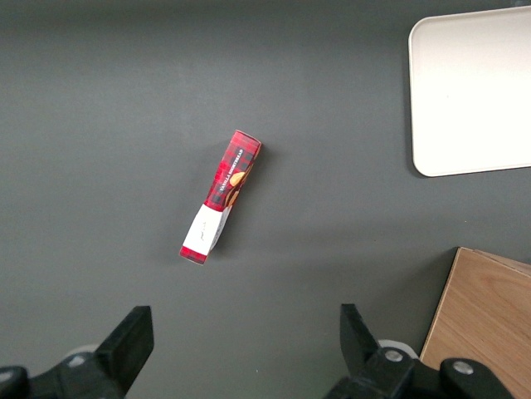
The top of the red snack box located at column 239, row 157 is 4.3 inches above the table.
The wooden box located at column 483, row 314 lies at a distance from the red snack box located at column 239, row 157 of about 17.7 inches.
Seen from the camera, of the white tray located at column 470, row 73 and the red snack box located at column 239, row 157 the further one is the white tray.
